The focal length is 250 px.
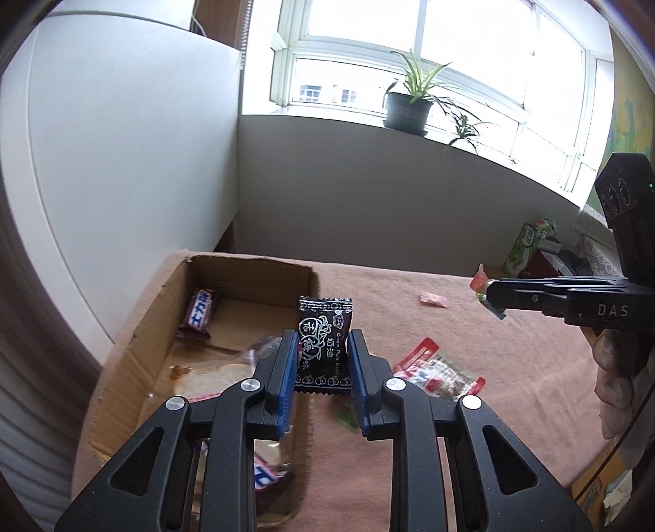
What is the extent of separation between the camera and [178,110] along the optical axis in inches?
12.13

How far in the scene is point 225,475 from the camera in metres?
0.04

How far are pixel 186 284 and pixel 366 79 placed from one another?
4.639 feet

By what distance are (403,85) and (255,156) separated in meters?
0.48

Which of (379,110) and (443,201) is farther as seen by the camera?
(379,110)

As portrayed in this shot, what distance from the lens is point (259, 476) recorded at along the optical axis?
112 millimetres

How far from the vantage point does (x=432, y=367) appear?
0.26 metres

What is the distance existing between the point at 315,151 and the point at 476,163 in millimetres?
521

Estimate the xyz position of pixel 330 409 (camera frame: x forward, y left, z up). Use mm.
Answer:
(215, -8, -132)

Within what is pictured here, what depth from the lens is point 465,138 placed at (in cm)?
48.2

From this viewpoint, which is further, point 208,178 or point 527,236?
point 527,236

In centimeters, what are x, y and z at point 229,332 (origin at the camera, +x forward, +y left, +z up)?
(26.7, 10.7, -7.0)

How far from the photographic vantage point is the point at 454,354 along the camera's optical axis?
0.920 ft

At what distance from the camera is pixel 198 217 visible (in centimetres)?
48.3

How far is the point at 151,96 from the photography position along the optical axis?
0.735 feet

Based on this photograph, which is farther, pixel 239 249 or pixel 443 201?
pixel 239 249

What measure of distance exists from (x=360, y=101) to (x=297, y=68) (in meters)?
0.41

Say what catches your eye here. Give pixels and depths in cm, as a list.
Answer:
- black cream plum candy packet (326, 327): 11.8 cm
- cardboard box (139, 348): 18.3 cm
